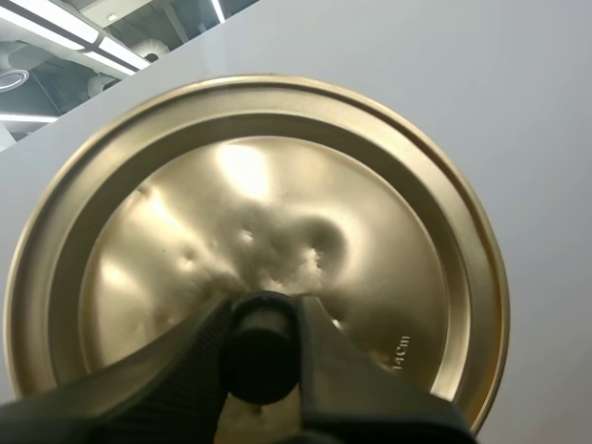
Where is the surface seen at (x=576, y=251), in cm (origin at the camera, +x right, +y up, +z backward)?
(30.9, -3.3, -39.8)

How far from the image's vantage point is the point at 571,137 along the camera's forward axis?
0.381 m

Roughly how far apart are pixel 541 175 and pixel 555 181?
1.6cm

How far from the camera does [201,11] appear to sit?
135.4 cm

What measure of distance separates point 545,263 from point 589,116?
0.162 m

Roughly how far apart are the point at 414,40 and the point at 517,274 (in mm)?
278

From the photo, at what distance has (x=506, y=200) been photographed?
0.387 meters

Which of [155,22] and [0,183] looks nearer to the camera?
[0,183]

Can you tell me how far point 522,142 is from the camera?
383 mm

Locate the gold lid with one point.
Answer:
(259,241)

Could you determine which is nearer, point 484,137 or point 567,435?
point 484,137

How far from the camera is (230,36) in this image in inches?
15.74

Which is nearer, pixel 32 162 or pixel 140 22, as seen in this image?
pixel 32 162

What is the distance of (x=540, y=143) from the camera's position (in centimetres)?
38.2

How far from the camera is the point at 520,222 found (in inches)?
15.24

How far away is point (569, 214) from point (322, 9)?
13.64 inches

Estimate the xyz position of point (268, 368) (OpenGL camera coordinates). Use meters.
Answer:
(-0.007, -0.040, -0.103)

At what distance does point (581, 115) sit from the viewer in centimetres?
38.0
